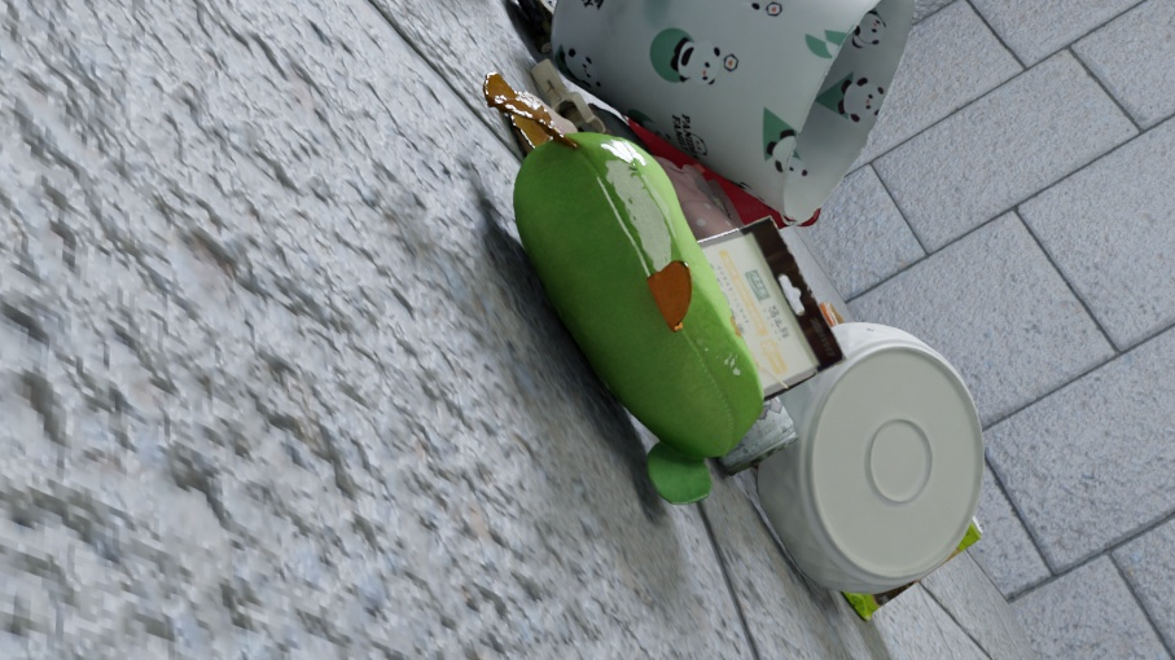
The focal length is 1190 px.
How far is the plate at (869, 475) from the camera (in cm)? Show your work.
Opposite edges: (869, 323), (869, 595)
Actual span: about 20.5 cm
Span in pixels = 595 - 323 = 272 px
Distance from the camera = focal length * actual span / span in pixels = 1190 * 20.5 / 272 = 89.7 cm
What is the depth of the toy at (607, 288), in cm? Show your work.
Opposite edges: (495, 73), (700, 501)
Actual span: about 25.8 cm
Span in pixels = sqrt((700 - 495)^2 + (501 - 73)^2) = 475 px
Distance from the camera = focal length * actual span / span in pixels = 1190 * 25.8 / 475 = 64.6 cm
